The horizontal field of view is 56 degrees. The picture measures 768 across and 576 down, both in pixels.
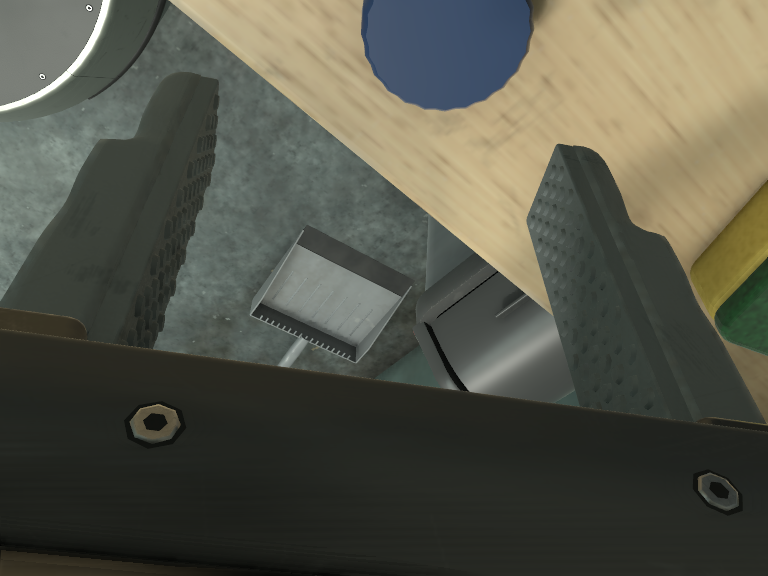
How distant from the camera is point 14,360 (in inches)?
2.42

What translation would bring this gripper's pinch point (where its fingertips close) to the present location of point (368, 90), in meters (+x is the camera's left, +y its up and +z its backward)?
(0.004, 0.029, -0.058)

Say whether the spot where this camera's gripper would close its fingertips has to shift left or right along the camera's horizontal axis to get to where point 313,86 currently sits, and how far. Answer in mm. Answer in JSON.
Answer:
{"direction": "left", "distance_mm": 20}

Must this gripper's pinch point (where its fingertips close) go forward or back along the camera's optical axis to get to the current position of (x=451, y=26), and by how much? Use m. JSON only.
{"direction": "forward", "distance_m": 0.027}

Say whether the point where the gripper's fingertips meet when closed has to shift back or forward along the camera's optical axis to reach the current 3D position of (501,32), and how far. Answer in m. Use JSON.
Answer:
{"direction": "forward", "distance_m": 0.028}

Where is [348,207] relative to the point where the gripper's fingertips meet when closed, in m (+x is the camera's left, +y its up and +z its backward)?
(0.064, 0.117, -1.154)

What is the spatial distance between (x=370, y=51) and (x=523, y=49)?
0.038 meters

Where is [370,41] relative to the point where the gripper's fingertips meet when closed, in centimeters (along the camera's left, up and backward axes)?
(0.3, 3.3, -2.9)

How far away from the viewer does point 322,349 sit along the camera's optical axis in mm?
1531

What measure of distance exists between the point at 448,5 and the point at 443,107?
26 mm

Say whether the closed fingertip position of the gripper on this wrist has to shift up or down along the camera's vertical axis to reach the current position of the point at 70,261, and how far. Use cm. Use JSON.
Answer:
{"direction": "down", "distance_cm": 2.4}

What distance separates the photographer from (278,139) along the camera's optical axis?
1.216 metres

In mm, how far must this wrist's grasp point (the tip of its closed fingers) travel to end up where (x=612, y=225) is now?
50

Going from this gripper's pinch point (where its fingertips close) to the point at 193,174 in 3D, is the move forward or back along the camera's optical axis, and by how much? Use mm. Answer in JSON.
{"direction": "back", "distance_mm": 31}

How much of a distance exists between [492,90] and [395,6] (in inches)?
1.31

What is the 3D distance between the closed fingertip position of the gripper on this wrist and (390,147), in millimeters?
71

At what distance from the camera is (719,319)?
22.8cm

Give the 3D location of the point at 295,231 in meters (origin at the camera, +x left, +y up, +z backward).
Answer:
(0.163, 0.104, -1.336)

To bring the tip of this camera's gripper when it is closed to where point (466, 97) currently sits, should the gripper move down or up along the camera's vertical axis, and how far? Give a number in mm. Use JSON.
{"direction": "up", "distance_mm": 22}

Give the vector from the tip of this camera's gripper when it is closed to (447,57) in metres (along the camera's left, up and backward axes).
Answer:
(-0.016, 0.030, -0.032)
